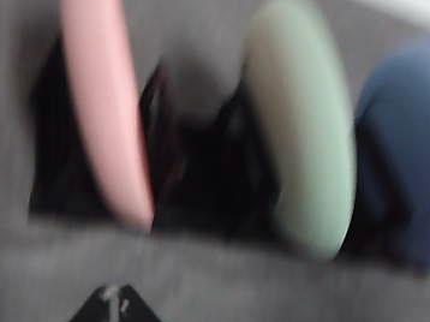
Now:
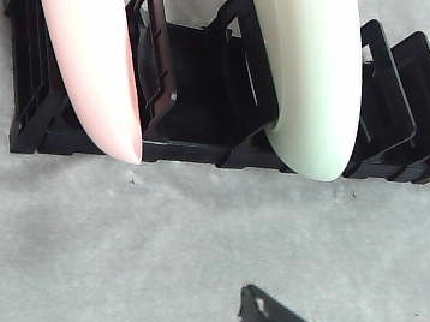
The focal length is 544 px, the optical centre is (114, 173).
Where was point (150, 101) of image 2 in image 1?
[160, 179]
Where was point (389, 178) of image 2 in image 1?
[390, 269]
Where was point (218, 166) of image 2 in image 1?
[222, 245]
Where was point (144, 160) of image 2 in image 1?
[154, 230]
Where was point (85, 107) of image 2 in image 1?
[103, 162]
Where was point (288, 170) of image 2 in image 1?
[290, 250]
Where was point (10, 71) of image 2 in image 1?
[31, 150]
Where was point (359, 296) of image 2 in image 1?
out of view
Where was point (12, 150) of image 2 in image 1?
[31, 217]
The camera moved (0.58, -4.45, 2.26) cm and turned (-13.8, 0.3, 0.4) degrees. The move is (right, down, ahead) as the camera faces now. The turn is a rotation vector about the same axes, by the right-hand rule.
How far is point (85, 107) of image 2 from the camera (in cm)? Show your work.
Match in image 1: (103, 162)
Lens distortion: small
With the camera's turn undone = (103, 162) rotated by (13.8, -0.3, -0.4) degrees = (99, 28)
Parallax in y = 28 - 107 = -79 px
Pixels from centre = 28 - 173 = -145 px
Depth = (focal length · move down - pixels from centre · move ahead) / parallax = (544 · (-4.45) - (-145) · 2.26) / (-79) = (-2420.8 - (-327.7)) / (-79) = -2093.1 / (-79) = 26.5 cm
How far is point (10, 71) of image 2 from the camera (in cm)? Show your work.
Match in image 1: (31, 150)
Lens distortion: small
With the camera's turn undone = (31, 150) rotated by (13.8, -0.3, -0.4) degrees = (24, 15)
Parallax in y = 15 - 71 = -56 px
Pixels from centre = 15 - 173 = -158 px
Depth = (focal length · move down - pixels from centre · move ahead) / parallax = (544 · (-4.45) - (-158) · 2.26) / (-56) = (-2420.8 - (-357.08)) / (-56) = -2063.72 / (-56) = 36.9 cm
